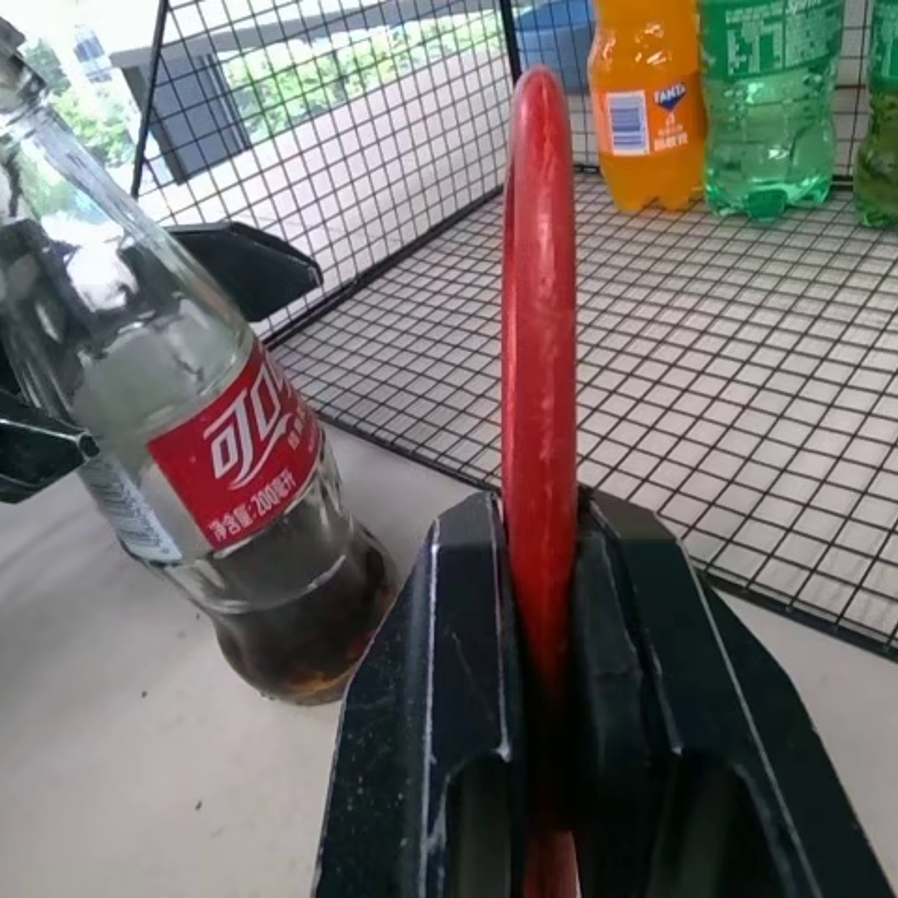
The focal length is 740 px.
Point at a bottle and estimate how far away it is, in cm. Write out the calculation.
Position in the image: (212, 477)
Edges: (45, 408), (222, 293)
Size in the image = sqrt((222 - 45)^2 + (408 - 293)^2) = 211 px
Actual size ≈ 4.6 cm
Distance = focal length * actual size / size in the image = 740 * 4.6 / 211 = 16.1 cm
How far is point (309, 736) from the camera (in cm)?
21.1
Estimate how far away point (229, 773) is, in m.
0.207
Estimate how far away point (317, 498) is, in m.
0.195
